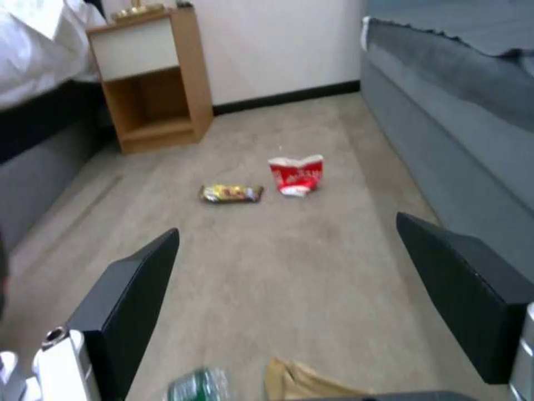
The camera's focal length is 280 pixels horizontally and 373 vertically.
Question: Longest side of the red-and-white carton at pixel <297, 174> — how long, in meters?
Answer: It's 0.147 meters long.

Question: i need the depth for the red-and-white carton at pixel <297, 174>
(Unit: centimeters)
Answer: Roughly 80.9 centimeters from the viewpoint.

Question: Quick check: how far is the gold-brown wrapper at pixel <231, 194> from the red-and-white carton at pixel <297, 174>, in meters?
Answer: Straight line: 0.209 meters.

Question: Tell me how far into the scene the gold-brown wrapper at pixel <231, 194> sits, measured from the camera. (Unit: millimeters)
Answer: Depth: 858 millimeters.

